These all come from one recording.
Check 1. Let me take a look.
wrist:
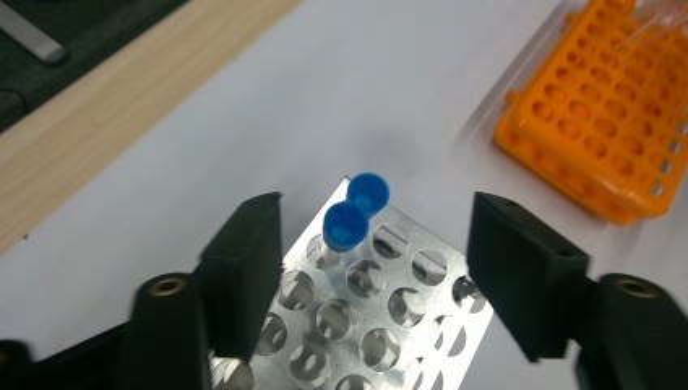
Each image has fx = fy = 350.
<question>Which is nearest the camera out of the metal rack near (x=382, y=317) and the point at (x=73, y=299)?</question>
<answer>the metal rack near (x=382, y=317)</answer>
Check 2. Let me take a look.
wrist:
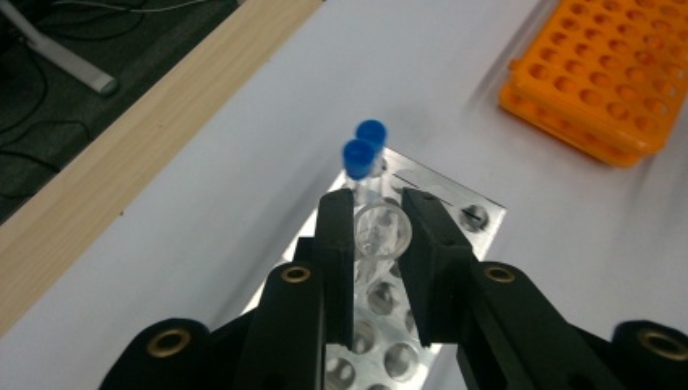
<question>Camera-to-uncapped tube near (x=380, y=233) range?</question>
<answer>9.6 centimeters</answer>
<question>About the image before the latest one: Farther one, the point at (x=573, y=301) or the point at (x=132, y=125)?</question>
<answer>the point at (x=132, y=125)</answer>
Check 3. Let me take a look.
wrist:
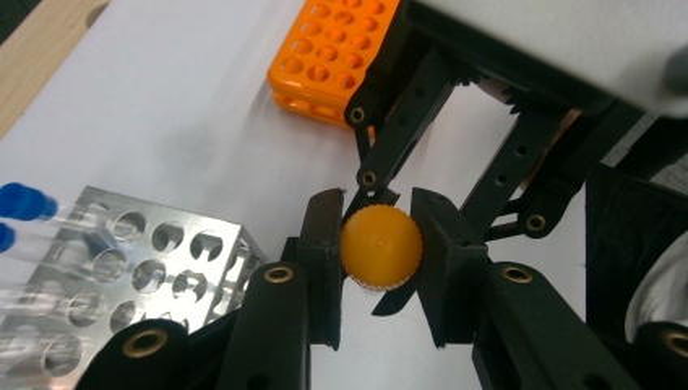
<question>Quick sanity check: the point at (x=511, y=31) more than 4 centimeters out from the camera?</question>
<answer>yes</answer>
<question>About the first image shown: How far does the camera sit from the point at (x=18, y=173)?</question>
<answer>26.9 centimeters</answer>
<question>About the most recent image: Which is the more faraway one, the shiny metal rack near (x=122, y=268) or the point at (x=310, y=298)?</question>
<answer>the shiny metal rack near (x=122, y=268)</answer>
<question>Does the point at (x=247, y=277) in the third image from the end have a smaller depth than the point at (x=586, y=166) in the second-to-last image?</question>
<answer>yes</answer>
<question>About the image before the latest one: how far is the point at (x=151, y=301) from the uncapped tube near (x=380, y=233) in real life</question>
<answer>24.4 centimeters</answer>
